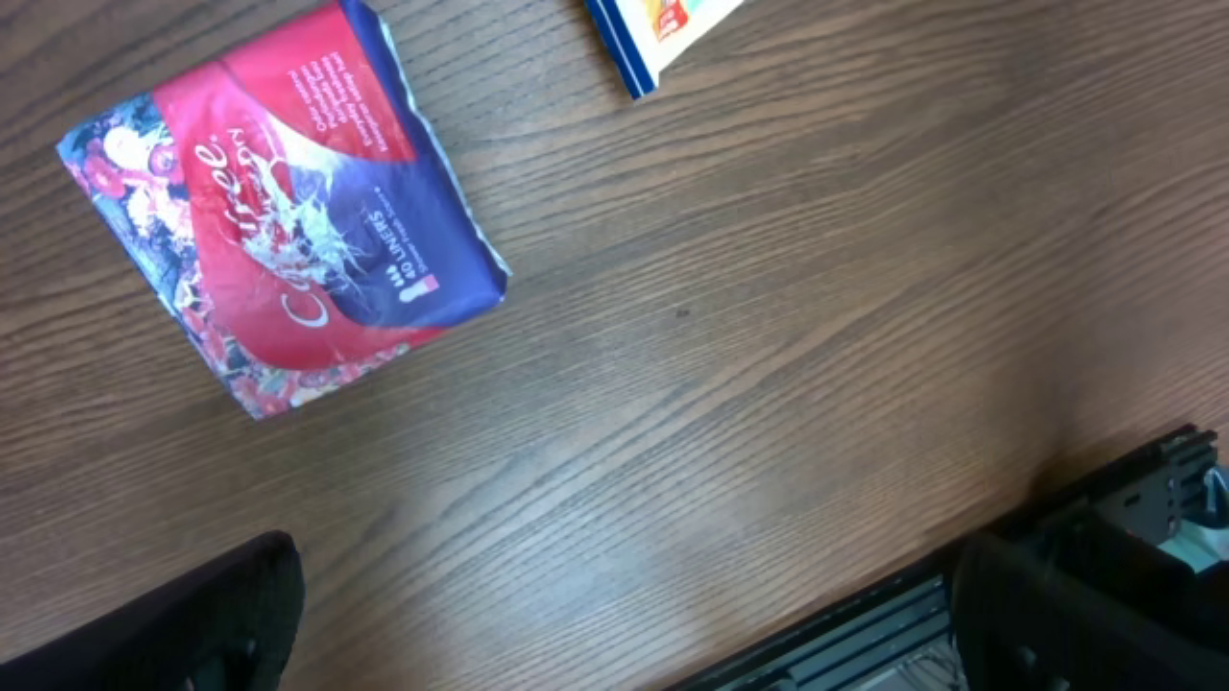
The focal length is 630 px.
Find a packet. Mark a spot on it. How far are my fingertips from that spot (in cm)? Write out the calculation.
Where the fingertips would meet: at (610, 567), depth ≈ 9.5 cm
Packet: at (265, 179), depth ≈ 23.0 cm
Ahead = object depth - fingertip depth = 23.0 - 9.5 = 13.5 cm
Right of the fingertips ≈ -12.9 cm
Down from the fingertips ≈ -9.6 cm
Straight-line distance = sqrt(ahead^2 + right^2 + down^2) = sqrt(13.5^2 + (-12.9)^2 + (-9.6)^2) = 21.0 cm
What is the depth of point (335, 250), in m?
0.243
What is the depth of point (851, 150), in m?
0.353
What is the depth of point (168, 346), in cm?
28.9
